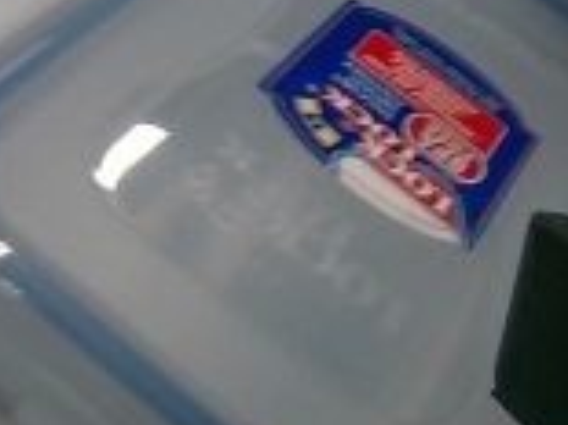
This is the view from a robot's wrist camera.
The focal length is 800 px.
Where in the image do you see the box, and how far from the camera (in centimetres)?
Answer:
(269,280), 10.3 cm
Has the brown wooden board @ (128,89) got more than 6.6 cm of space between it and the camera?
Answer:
No brown wooden board in view, so I can't say.
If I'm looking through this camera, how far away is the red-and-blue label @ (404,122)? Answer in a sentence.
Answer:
In this image, the depth of the red-and-blue label @ (404,122) is roughly 12.7 cm.
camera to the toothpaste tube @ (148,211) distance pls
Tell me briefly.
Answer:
I can't spot any toothpaste tube.
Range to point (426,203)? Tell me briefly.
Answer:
The depth at point (426,203) is 12.1 cm.
